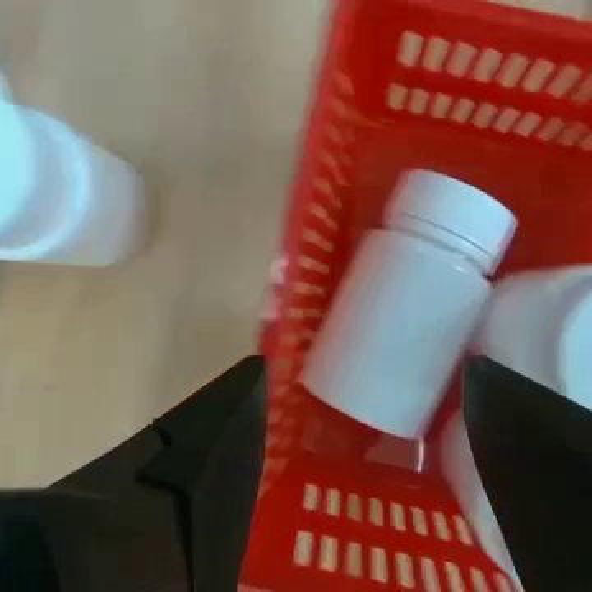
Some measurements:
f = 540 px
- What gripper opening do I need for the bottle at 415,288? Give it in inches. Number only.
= 1.5
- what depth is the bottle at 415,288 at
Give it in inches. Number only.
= 5.7
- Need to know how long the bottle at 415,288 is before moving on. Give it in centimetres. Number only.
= 6.9
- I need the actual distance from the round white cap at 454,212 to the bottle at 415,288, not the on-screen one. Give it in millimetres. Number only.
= 23
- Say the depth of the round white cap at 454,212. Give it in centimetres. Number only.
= 14.3
